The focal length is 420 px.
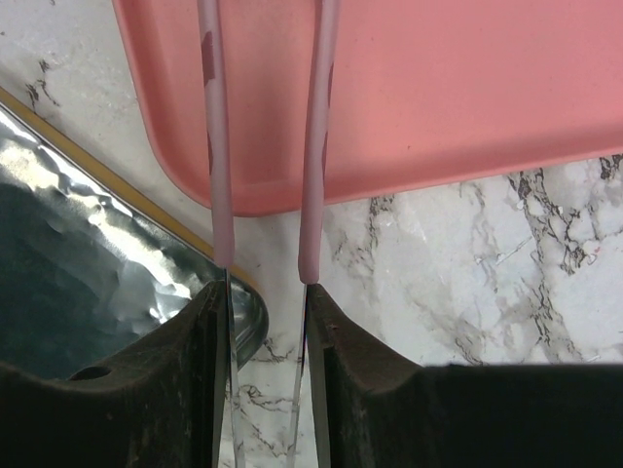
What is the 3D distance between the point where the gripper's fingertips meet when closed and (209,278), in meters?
0.03

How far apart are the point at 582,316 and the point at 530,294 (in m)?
0.03

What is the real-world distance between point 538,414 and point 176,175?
0.13 m

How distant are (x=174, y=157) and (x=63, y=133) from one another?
0.138ft

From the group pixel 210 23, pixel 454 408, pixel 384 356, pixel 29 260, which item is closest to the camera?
pixel 454 408

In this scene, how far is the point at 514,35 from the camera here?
15.1 cm

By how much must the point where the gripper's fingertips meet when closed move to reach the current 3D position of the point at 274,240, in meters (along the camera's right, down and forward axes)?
(0.001, -0.017, 0.020)

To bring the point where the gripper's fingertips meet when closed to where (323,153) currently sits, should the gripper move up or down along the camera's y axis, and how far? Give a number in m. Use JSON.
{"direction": "up", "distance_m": 0.048}

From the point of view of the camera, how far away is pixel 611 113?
165 mm

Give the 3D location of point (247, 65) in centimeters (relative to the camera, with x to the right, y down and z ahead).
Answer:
(-2.2, -5.8, 14.5)

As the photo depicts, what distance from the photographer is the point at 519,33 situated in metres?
0.15

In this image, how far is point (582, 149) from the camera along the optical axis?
16.3cm

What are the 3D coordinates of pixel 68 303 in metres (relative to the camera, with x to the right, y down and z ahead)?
(-0.098, 0.028, 0.164)

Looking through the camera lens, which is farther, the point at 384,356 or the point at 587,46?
the point at 587,46

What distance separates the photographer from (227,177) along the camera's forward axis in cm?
13.9

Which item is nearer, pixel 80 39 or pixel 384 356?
pixel 384 356

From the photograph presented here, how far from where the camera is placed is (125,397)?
4.7cm

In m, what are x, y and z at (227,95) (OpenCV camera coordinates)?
(-0.029, -0.047, 0.142)

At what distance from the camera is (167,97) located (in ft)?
0.47

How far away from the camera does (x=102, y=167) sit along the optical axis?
0.15 meters

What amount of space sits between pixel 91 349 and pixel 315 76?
14.2 centimetres

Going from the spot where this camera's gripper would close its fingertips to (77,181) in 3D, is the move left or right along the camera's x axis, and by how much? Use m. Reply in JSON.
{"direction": "left", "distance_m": 0.071}

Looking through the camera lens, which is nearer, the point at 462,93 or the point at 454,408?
the point at 454,408

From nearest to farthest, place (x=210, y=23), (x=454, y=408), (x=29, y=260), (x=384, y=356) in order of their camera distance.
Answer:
1. (x=454, y=408)
2. (x=384, y=356)
3. (x=210, y=23)
4. (x=29, y=260)

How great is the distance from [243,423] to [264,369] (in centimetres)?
3.2

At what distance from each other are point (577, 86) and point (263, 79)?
11.4cm

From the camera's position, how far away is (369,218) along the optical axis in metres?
0.17
